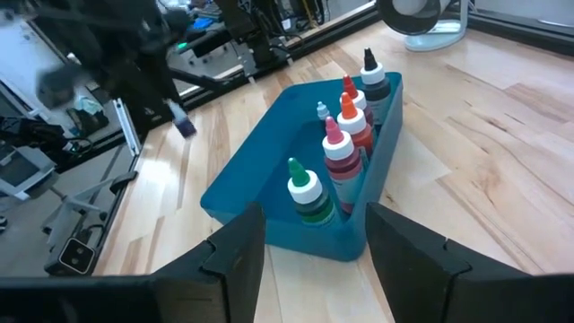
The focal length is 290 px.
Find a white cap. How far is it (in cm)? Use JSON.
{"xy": [306, 193], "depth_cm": 24.4}
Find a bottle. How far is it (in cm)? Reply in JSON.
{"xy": [343, 162], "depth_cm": 27.4}
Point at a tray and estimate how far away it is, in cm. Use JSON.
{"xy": [288, 134], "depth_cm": 47.3}
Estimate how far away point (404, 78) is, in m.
0.492
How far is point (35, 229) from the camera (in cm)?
252.7
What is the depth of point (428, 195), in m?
0.309
